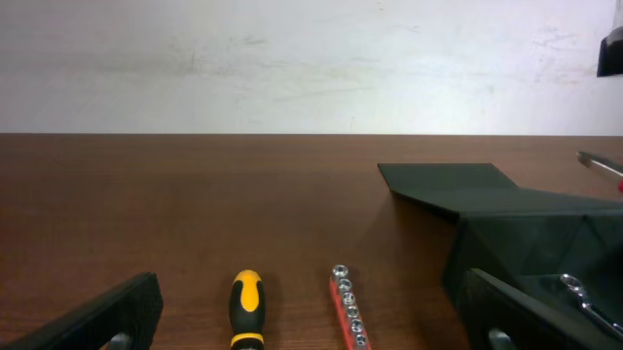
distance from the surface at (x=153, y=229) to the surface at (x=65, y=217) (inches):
4.5
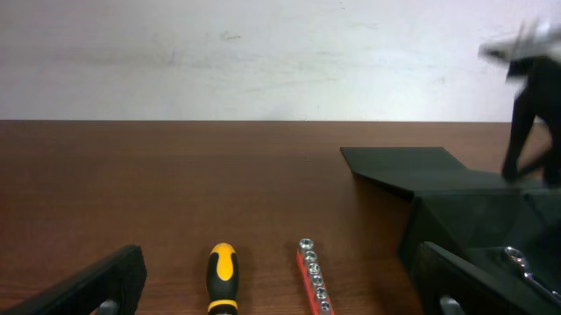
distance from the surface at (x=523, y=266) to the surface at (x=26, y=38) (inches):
31.4
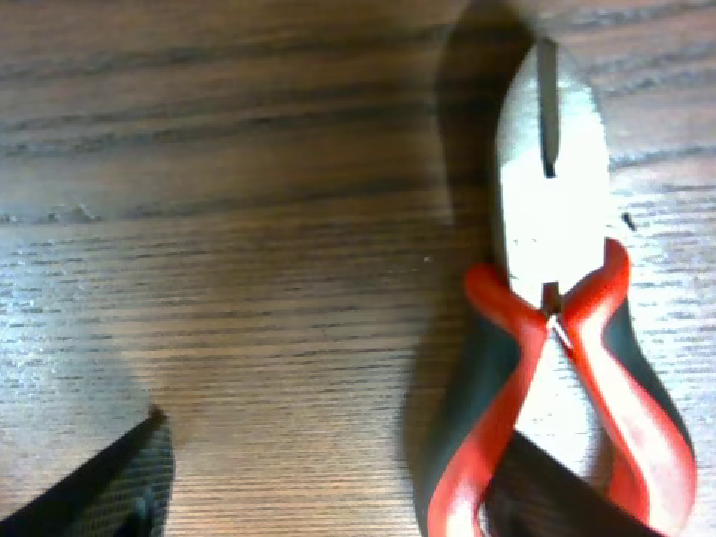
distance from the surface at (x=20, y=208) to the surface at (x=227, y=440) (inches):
2.3
